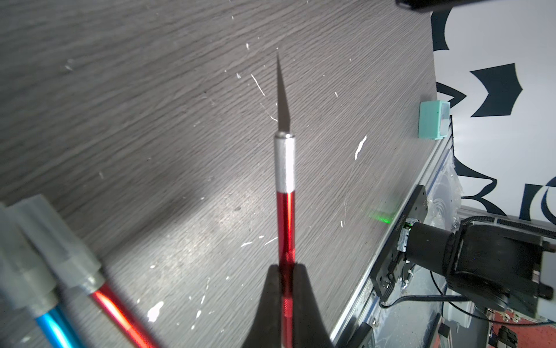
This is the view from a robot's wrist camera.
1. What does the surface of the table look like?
It is grey with a streaky wood-grain pattern and some small pale scratches or marks.
2. Checking: how far is the surface at (56,297) from my camera right now?
3.6 in or so.
3. what depth is the surface at (450,251) at
10.6 in from the camera.
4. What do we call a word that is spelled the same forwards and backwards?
A word that reads the same in both directions is called a palindrome.
5. Could you estimate how far the teal block at (433,120) is from the camera?
13.2 in.
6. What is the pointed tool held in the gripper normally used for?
Fine, precise cutting
7. the surface at (183,334) further from lens than the surface at (495,244)
Answer yes or no.
No
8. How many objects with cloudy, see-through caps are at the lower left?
Two
